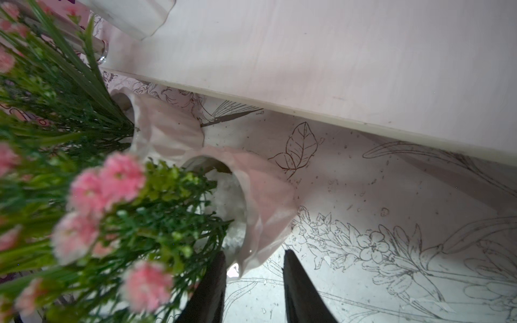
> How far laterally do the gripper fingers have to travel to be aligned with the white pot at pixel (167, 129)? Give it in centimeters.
Left: 8.8 centimeters
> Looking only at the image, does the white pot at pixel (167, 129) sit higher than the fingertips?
Yes
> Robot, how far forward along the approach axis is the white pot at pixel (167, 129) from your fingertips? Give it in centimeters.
About 11.4 centimeters
